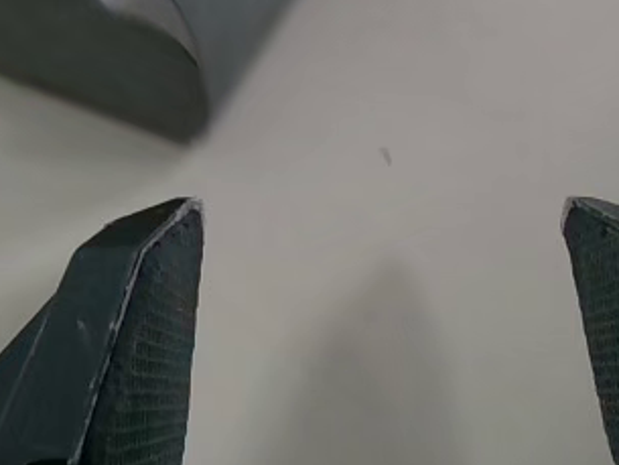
**Question:** Farther one, point column 35, row 139 or point column 167, row 366?
A) point column 167, row 366 B) point column 35, row 139
**Answer:** B)

**Question:** Farther one, point column 228, row 114 or point column 396, row 459?
A) point column 396, row 459 B) point column 228, row 114
**Answer:** B)

**Question:** How far does the camera sit from point column 400, row 277?
A) 23.4 cm B) 12.7 cm
**Answer:** B)

**Question:** Does the gap between the lens and point column 459, row 331 exceed 7 cm?
A) No B) Yes
**Answer:** B)

**Question:** What's the range from the camera to point column 126, row 173?
A) 20.0 cm B) 6.6 cm C) 9.6 cm D) 13.9 cm
**Answer:** D)

